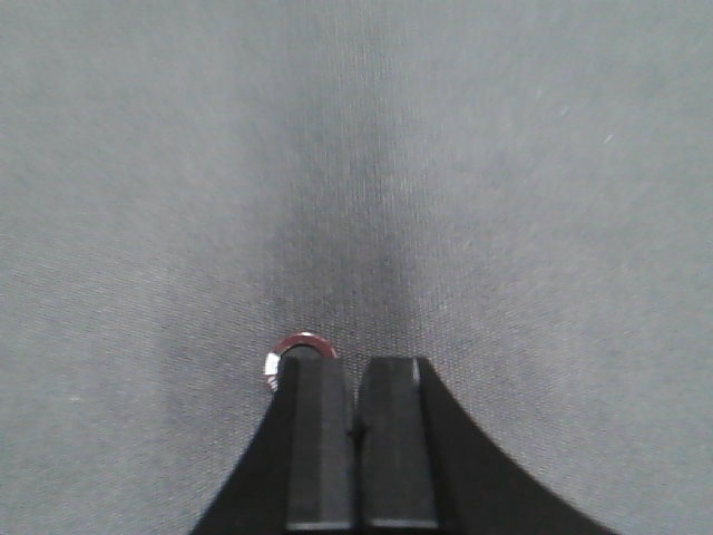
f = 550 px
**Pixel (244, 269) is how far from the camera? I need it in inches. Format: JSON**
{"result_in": 11.1}

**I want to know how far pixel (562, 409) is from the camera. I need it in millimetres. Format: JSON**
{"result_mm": 263}

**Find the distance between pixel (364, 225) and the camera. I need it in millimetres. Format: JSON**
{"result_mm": 288}

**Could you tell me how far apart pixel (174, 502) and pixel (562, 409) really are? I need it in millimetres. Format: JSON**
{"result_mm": 184}

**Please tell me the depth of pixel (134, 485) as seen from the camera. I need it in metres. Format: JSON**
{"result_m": 0.254}

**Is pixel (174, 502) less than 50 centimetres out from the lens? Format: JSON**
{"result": true}

